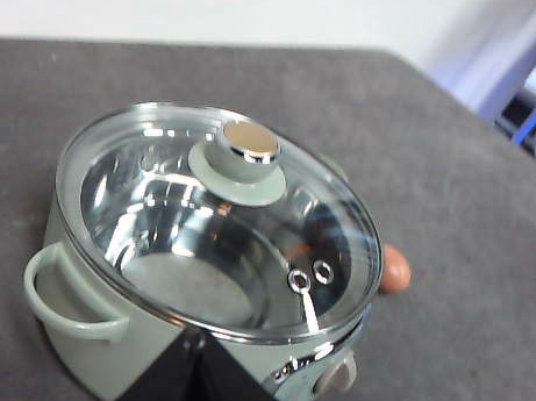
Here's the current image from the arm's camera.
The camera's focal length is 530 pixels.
How long is the lid near 202,221 from one end to the other (m)?
Around 0.232 metres
Find the real distance, not the image one, between the lid near 202,221 and the egg near 397,272. In m, please.
Around 0.218 metres
What distance is the egg near 397,272 from the camera at (m)?
Around 0.548 metres
